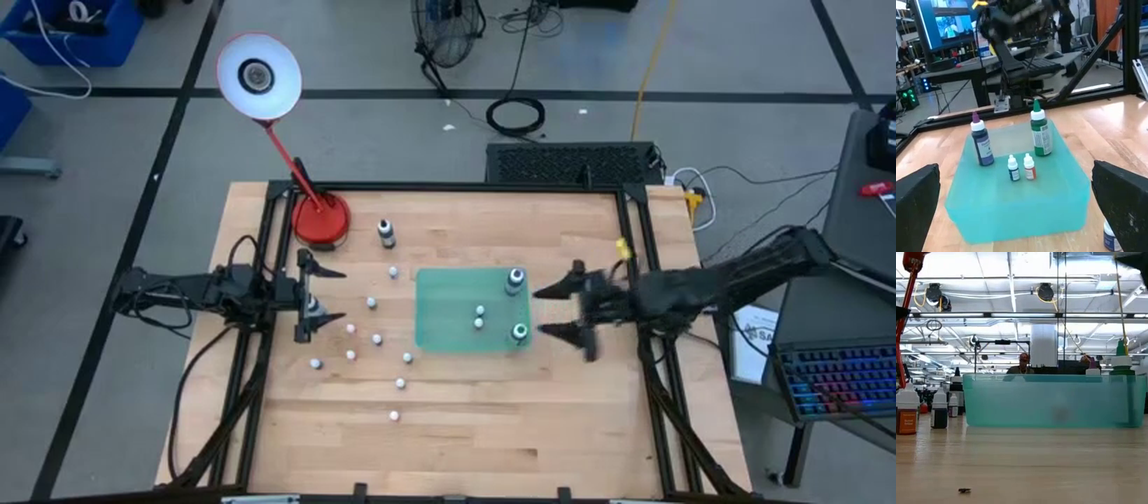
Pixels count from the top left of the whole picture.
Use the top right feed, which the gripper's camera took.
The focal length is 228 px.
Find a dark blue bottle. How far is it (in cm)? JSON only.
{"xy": [982, 142], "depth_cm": 47.5}
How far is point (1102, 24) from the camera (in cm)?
354.2
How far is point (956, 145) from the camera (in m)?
0.63
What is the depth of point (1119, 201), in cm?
8.5
